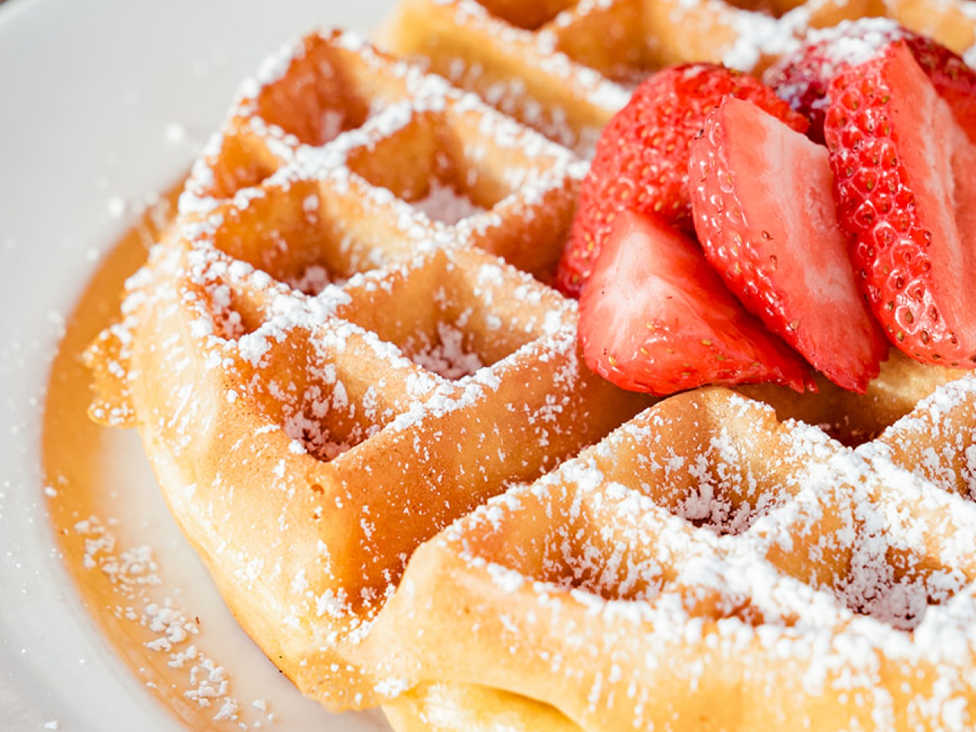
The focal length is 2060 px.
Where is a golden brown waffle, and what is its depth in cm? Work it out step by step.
Pixel: (350, 343)
Edges: (277, 660), (413, 73)
Size in the image = √((413 - 277)² + (660 - 73)²) = 603 px
True size ≈ 7.9 cm
Depth = focal length × true size / size in the image = 2060 × 7.9 / 603 = 27.0 cm
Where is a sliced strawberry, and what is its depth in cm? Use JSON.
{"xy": [929, 215], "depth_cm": 25.0}
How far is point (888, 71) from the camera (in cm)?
25.8
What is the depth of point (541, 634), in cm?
22.8
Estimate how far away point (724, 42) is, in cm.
31.6
